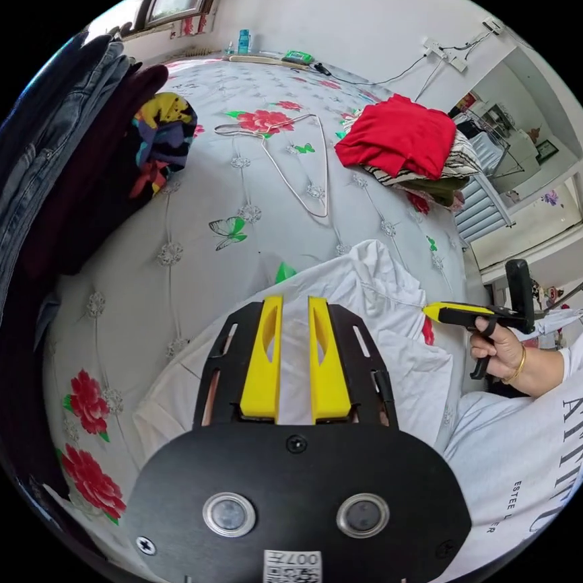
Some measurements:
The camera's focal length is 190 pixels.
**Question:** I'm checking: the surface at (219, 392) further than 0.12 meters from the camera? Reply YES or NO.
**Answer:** NO.

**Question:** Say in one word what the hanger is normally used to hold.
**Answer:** Clothes

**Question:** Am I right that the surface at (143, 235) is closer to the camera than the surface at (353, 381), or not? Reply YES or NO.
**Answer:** NO.

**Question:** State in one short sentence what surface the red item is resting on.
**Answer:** It is in a pile on a bed with a white, flower-patterned cover.

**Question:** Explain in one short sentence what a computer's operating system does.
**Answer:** It manages the computer's hardware and lets other programs run.

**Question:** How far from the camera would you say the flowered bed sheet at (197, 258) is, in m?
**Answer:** 0.231

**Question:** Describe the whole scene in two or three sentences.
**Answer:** A black and yellow gripper is held over a white garment spread on a bed with a floral cover. Piles of folded clothes and a hanger lie around it. On the right, a person's hand holds another black and yellow tool near the white garment.

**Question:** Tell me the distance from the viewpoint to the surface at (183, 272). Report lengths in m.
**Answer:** 0.222

